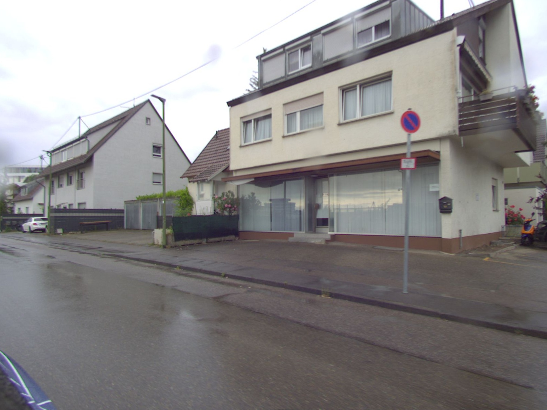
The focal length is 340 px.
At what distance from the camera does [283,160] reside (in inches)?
570

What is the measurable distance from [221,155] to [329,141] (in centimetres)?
1133

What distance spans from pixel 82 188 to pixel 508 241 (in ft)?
110

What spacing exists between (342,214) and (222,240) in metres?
6.00

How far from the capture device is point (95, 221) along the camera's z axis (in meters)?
28.3

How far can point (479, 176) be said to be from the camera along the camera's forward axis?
41.3 feet

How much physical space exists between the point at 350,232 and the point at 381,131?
375 cm

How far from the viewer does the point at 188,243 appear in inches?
584

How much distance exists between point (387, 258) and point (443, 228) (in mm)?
2186

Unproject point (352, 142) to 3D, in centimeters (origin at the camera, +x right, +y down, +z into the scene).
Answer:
(285, -219, 1214)

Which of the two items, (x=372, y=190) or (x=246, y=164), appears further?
(x=246, y=164)

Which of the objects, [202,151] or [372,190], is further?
[202,151]

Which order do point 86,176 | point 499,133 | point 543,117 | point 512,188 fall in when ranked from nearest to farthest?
point 499,133 < point 543,117 < point 512,188 < point 86,176

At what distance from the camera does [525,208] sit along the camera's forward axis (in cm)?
1799

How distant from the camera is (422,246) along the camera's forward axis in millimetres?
10687

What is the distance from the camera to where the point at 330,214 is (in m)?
13.2

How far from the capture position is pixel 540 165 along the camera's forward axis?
1921cm

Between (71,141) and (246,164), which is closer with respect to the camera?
(246,164)

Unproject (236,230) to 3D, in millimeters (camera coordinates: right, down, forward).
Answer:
(-1810, 1199, 16636)

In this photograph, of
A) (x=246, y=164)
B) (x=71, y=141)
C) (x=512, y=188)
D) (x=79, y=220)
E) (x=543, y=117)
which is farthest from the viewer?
(x=71, y=141)

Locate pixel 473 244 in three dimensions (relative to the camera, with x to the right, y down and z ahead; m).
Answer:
(6.94, 1.34, 11.59)

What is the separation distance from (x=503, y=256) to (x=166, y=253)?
10884 millimetres

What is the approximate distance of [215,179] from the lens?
20.4 m
